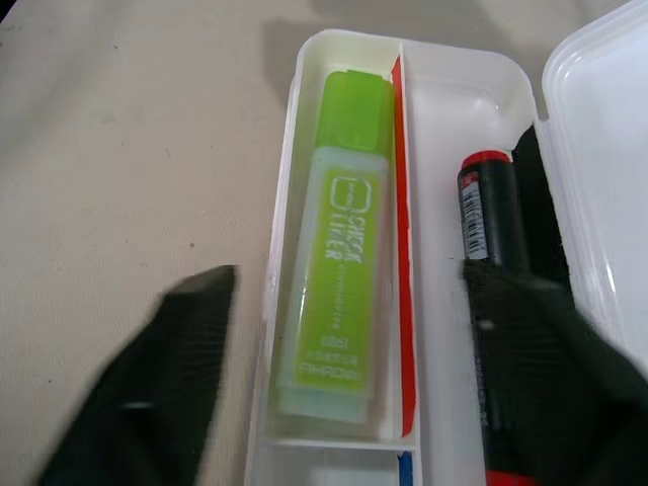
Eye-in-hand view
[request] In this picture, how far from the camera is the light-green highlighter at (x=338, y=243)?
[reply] Depth: 0.114 meters.
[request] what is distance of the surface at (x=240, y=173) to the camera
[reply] Around 0.145 meters.
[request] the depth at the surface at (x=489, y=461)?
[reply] 0.099 meters, roughly.
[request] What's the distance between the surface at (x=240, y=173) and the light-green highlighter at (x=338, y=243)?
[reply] Looks like 0.052 meters.
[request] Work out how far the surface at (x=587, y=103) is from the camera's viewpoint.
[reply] About 0.135 meters from the camera.
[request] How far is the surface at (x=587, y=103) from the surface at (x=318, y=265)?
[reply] Around 0.109 meters, point to point.
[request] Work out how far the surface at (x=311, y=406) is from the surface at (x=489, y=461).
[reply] That's roughly 0.046 meters.
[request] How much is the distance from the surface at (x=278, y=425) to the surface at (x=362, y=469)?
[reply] Around 0.027 meters.
